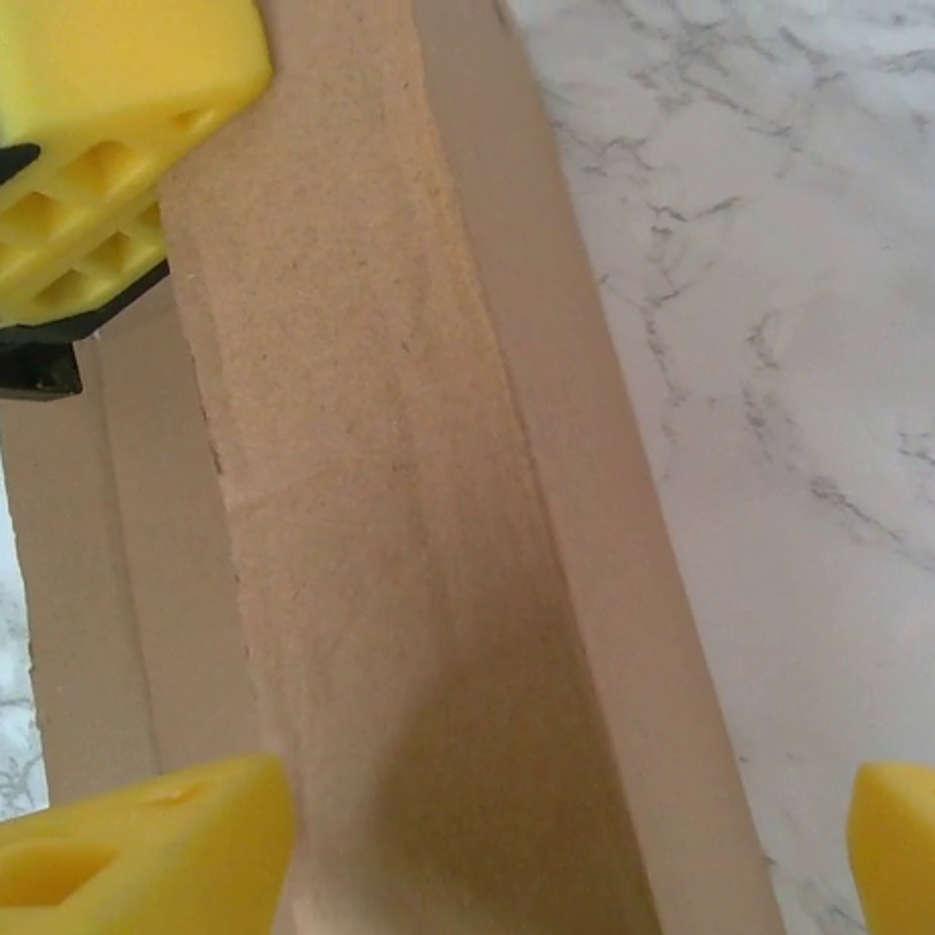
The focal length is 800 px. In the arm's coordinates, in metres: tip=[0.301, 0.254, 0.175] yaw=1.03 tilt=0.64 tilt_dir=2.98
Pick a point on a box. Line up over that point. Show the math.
Box: at (425, 606)
Going straight down, the gripper lands at: (579, 790)
Error right in the picture ≈ -0.021 m
Error up in the picture ≈ 0.023 m
Picture right, in the arm's axes = (cos(yaw), sin(yaw)) = (cos(1.03), sin(1.03)) = (0.515, 0.857)
Picture up, in the arm's axes = (-sin(yaw), cos(yaw)) = (-0.857, 0.515)
Move = error right * picture right + error up * picture up = -0.021 * (0.515, 0.857) + 0.023 * (-0.857, 0.515) = (-0.031, -0.006) m
Target = tip + move = (0.301, 0.254) + (-0.031, -0.006) = (0.270, 0.248) m
Distance to move = sqrt((-0.031)^2 + (-0.006)^2) = 0.032 m
Already lined up (within 0.02 m)? 0.032 >= 0.02, so no
